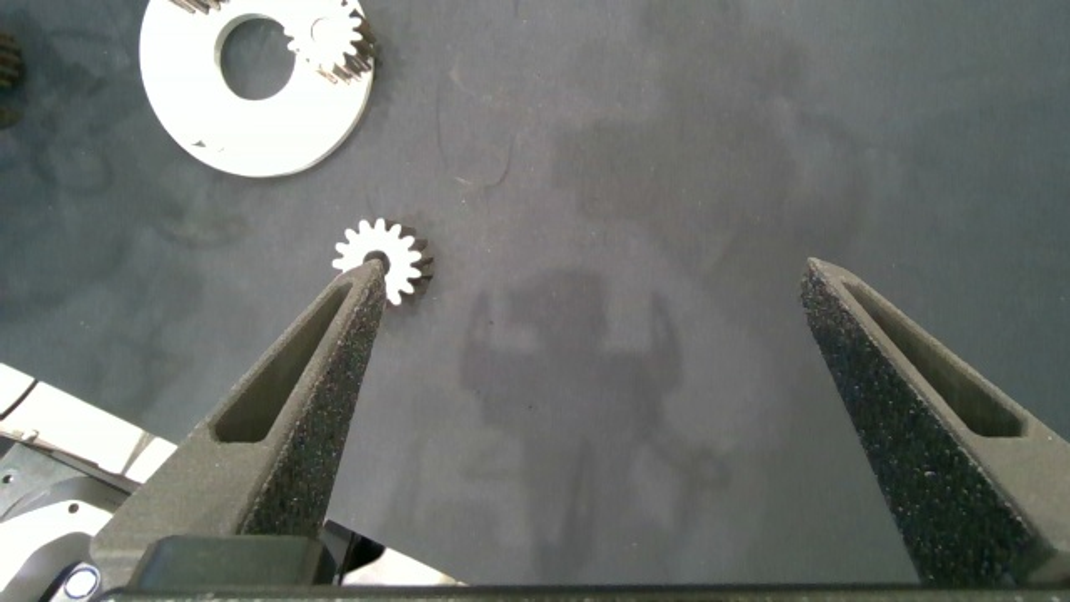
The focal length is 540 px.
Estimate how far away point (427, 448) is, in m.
0.338
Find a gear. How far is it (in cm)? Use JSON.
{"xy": [385, 241], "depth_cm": 31.5}
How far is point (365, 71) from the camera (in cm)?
31.6
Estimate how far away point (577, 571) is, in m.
0.340
